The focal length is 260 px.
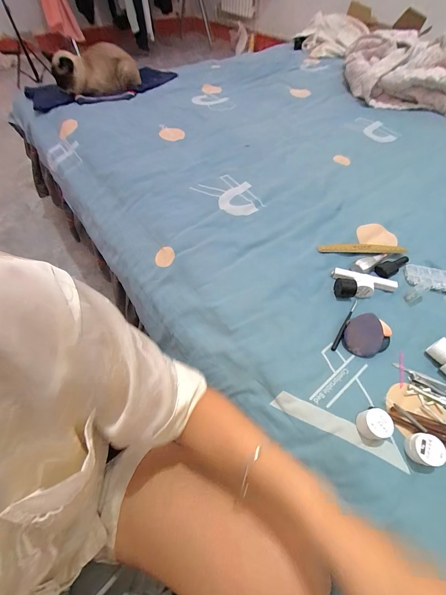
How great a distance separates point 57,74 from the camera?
0.967m

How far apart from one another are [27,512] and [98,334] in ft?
0.514

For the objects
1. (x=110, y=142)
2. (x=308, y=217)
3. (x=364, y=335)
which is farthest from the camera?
(x=110, y=142)

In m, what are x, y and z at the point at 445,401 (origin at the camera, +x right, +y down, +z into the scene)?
(0.314, 0.147, 0.368)

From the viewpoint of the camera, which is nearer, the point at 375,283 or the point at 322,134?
the point at 375,283

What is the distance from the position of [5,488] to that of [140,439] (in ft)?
0.410

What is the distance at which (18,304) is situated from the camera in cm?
16.2

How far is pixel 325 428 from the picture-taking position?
35.3 cm

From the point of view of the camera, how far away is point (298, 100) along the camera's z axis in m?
1.009

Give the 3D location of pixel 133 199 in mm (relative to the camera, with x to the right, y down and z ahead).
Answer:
(-222, -242, 644)

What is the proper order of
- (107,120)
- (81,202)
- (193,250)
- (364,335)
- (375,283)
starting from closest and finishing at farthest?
(364,335) < (375,283) < (193,250) < (81,202) < (107,120)

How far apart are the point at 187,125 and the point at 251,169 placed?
324mm

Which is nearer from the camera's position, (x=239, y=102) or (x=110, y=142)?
(x=110, y=142)

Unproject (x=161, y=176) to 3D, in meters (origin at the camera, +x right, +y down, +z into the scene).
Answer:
(-0.163, -0.320, 0.688)

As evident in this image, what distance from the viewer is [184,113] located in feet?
2.999

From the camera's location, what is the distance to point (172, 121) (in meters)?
0.880

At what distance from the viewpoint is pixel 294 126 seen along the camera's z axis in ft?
2.850

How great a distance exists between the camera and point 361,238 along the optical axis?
0.566 meters

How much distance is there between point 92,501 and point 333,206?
719 millimetres

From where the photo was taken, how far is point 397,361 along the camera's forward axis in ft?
1.333

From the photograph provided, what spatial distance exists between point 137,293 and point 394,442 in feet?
1.688

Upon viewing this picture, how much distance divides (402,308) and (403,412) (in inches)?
7.70

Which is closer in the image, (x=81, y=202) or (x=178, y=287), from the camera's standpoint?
(x=178, y=287)
